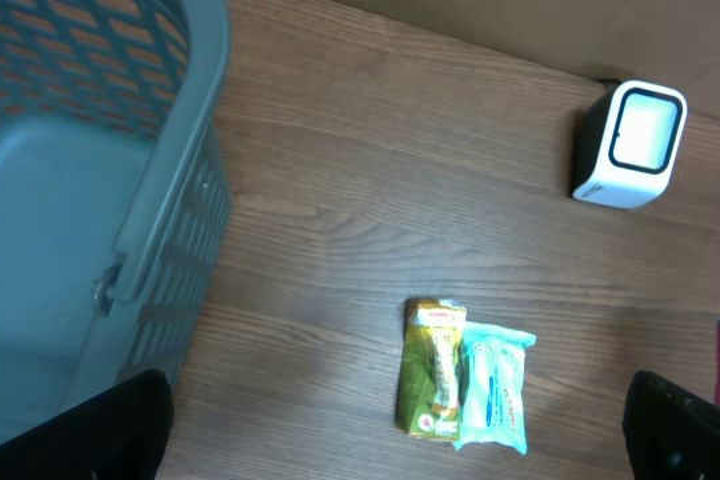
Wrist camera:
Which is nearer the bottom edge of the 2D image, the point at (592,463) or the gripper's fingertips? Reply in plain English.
The point at (592,463) is nearer the bottom of the 2D image than the gripper's fingertips.
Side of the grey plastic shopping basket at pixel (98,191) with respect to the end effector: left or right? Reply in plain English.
To line up with the grey plastic shopping basket, the gripper must shift left.
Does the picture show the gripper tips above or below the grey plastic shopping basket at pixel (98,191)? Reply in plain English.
In the picture, the gripper tips are below the grey plastic shopping basket at pixel (98,191).
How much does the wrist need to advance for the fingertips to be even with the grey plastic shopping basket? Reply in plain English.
Moving straight along its axis, the tool tip reaches the level of the grey plastic shopping basket after 13.0 inches.
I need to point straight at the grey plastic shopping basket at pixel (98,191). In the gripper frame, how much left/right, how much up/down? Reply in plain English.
In the end effector's frame, pointing the fingers straight at the grey plastic shopping basket at pixel (98,191) calls for a shift of 11.4 inches to the left and 2.8 inches down.
